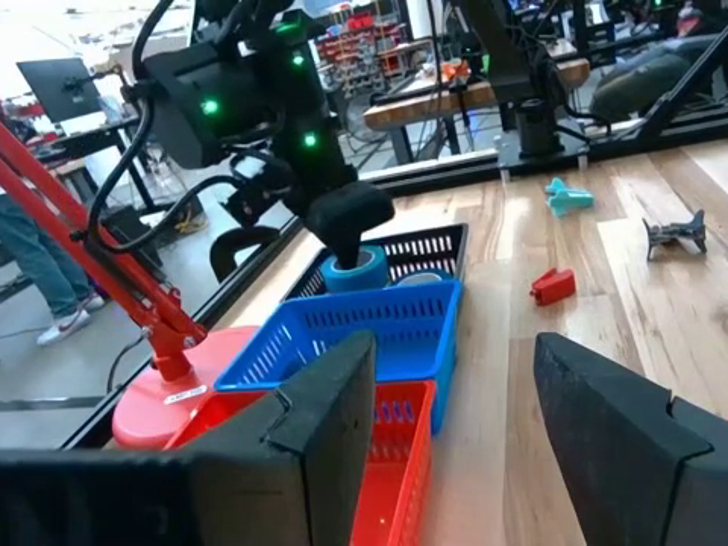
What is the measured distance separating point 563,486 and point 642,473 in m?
0.23

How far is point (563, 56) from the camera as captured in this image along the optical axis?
5.551ft

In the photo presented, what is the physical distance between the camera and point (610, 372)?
0.260 ft

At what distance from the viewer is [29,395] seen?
2.61 metres

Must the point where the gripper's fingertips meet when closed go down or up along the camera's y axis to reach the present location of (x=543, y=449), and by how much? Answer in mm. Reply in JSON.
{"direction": "down", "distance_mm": 86}

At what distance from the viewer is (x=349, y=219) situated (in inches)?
15.50

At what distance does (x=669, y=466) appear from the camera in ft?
0.19

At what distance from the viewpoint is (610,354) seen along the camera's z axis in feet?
1.08

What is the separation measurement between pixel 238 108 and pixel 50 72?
4185mm

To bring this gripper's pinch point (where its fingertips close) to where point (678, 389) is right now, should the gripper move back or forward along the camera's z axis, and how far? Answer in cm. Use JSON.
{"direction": "forward", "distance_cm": 17.7}

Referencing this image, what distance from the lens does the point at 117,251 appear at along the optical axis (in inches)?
14.94

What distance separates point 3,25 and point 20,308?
7.163 feet

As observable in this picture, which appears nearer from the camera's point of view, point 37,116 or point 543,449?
point 543,449

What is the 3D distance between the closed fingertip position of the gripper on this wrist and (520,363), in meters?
0.27

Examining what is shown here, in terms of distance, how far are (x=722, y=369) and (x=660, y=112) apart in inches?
19.22

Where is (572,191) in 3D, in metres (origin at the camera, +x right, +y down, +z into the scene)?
(0.254, -0.099, 0.575)

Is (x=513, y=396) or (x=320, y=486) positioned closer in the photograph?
(x=320, y=486)

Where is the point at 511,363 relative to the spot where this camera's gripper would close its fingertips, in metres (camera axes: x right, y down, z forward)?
(0.090, 0.048, 0.251)

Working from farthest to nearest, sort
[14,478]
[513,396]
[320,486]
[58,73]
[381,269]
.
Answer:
[58,73] → [381,269] → [513,396] → [320,486] → [14,478]

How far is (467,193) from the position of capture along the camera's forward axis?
0.73 metres

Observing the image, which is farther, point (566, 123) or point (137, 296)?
point (566, 123)

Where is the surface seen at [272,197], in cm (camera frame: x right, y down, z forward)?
(-7.3, -6.1, 40.7)

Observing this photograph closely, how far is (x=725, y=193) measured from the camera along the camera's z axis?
1.587 feet

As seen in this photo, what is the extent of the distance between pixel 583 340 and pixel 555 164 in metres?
0.42

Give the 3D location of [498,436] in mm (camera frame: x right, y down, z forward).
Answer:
(86, 104, 305)

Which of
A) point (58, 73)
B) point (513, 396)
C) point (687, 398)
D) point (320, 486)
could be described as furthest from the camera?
point (58, 73)

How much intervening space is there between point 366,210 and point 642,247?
10.49 inches
